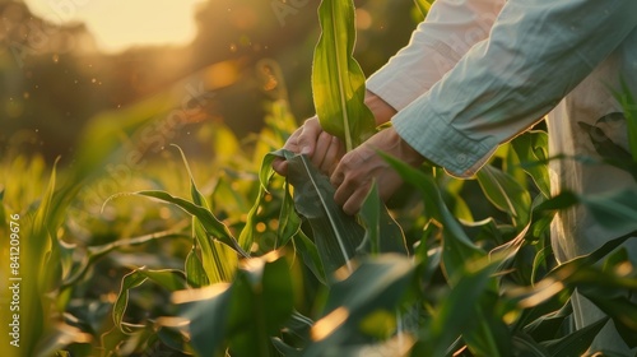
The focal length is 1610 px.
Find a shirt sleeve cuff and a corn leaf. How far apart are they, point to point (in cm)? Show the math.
Shirt sleeve cuff: pixel (443, 142), depth ≈ 191.2 cm
Corn leaf: pixel (324, 214), depth ≈ 201.6 cm
Difference in the image plane ≈ 16.7 cm
Depth difference = 201.6 − 191.2 = 10.4 cm
Straight-line distance = √(difference in the image plane² + depth difference²) = √(16.7² + 10.4²) = 19.7 cm
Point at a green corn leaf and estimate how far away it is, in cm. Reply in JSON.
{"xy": [198, 213], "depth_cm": 194.2}
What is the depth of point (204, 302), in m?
1.513
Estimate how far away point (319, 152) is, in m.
2.115
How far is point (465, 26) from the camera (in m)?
2.180
